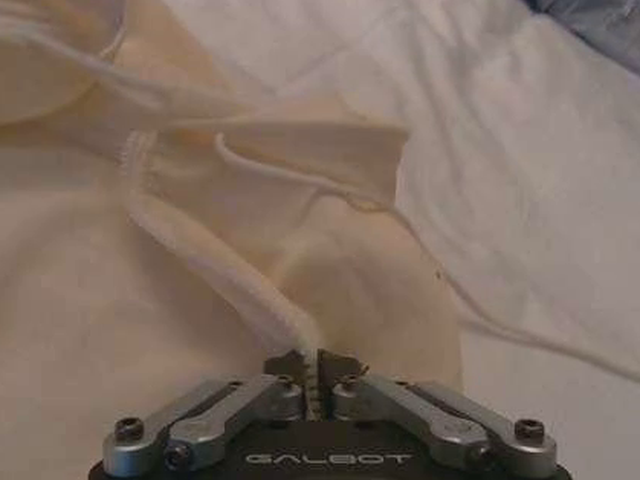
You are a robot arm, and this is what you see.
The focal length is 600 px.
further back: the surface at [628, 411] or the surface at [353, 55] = The surface at [353, 55].
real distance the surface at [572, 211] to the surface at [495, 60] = 21.2 cm.
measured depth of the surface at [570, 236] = 42.0 cm.
